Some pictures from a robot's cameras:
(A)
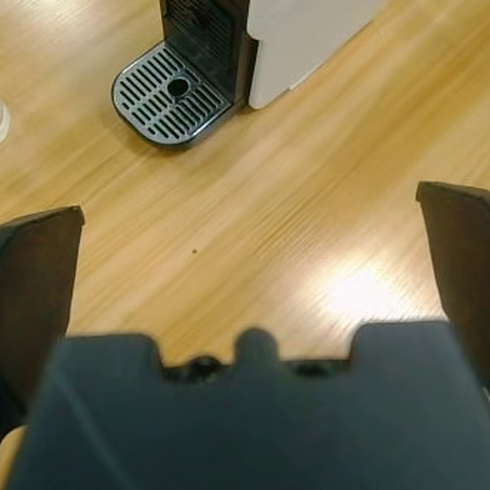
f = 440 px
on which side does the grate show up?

left

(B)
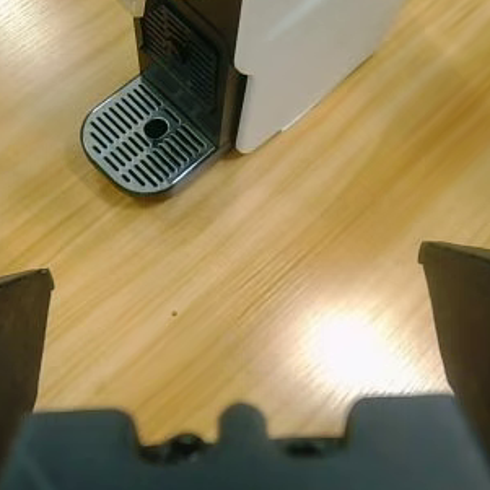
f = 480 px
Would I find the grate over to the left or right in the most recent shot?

left

